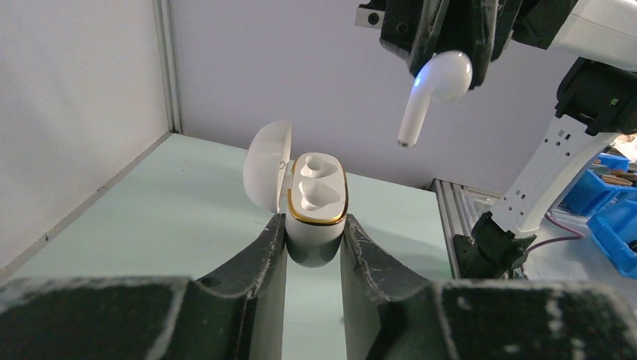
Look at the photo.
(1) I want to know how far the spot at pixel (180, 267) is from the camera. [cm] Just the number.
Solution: 53.7
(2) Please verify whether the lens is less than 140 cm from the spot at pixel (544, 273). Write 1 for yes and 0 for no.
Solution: 1
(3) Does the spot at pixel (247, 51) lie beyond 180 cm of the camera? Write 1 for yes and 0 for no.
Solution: 0
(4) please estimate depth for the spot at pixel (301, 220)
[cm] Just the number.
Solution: 11.2
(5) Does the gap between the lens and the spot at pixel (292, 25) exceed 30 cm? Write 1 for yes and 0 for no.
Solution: 1
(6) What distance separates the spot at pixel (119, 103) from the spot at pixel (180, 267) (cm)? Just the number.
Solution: 37.6
